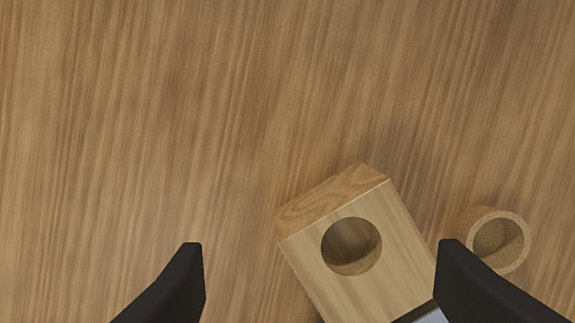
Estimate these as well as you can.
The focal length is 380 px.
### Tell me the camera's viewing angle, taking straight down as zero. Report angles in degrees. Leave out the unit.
9

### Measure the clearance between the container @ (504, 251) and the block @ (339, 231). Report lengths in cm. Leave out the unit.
3

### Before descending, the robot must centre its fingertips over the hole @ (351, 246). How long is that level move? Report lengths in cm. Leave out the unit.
4

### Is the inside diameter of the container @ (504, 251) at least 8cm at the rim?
No

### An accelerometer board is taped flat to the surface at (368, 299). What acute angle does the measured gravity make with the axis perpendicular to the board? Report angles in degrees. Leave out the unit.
0

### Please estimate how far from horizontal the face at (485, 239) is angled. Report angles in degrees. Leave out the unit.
0

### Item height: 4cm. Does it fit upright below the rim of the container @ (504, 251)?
No

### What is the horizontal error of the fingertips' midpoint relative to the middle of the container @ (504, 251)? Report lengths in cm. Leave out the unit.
16

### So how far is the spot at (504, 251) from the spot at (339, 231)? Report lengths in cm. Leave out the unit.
14

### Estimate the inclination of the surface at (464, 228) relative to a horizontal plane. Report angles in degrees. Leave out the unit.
84

